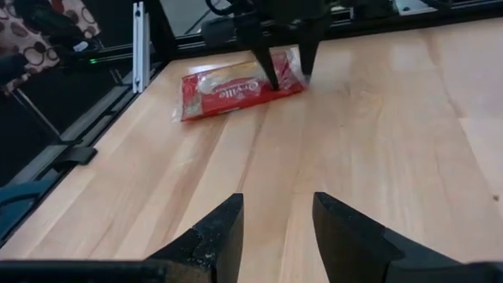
Along the line the hand is pointing, how far ahead of the fingertips does the red popcorn packet lie (inches)? A rough figure will do.
That'd be 11 inches.

Looking at the image, does the red popcorn packet sit to the right of the end effector?
No.

